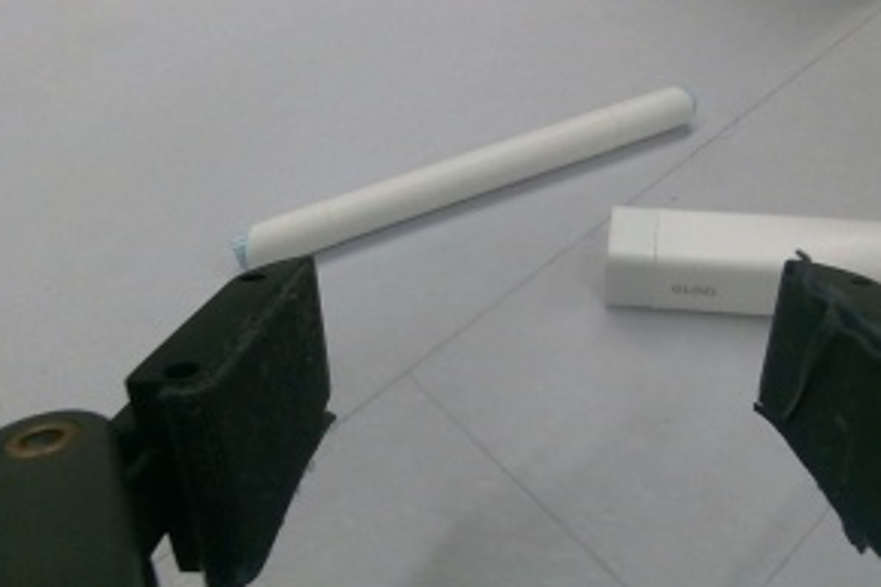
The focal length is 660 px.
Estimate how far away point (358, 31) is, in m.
0.259
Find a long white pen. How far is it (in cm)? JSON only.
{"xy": [467, 173], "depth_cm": 19.4}
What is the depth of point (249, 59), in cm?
25.6
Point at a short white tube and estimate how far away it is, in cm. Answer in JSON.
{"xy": [728, 258], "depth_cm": 15.5}
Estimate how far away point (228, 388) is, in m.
0.078
